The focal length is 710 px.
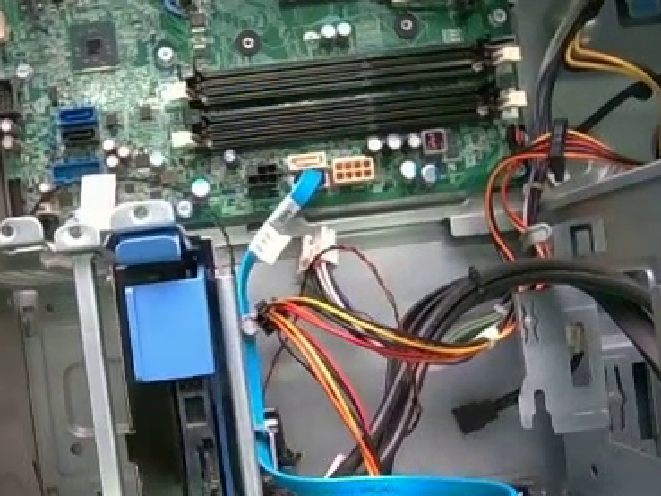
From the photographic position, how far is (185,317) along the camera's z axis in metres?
0.187

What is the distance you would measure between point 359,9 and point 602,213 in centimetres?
14.6

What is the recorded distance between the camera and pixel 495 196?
349 mm

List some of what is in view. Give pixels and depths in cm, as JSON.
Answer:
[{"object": "disk", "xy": [181, 461], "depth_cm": 18.7}]

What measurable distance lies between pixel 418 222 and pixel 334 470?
0.133 m

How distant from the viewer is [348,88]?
336 mm

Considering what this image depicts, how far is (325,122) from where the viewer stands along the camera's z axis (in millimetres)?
333

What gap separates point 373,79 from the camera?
1.108 feet

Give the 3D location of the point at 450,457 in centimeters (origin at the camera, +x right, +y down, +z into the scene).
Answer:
(5.9, 10.4, 35.0)

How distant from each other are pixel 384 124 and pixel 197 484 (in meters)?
0.201

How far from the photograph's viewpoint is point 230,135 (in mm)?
326

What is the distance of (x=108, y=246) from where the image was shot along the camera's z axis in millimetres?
187

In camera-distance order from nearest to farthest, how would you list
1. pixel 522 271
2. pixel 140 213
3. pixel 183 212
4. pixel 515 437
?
pixel 140 213
pixel 522 271
pixel 183 212
pixel 515 437

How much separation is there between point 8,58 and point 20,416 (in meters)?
0.165

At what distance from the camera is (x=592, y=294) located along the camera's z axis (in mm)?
277

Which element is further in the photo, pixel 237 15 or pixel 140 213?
pixel 237 15

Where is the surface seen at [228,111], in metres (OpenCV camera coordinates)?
(-0.048, -0.062, 0.330)

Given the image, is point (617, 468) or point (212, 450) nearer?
point (212, 450)
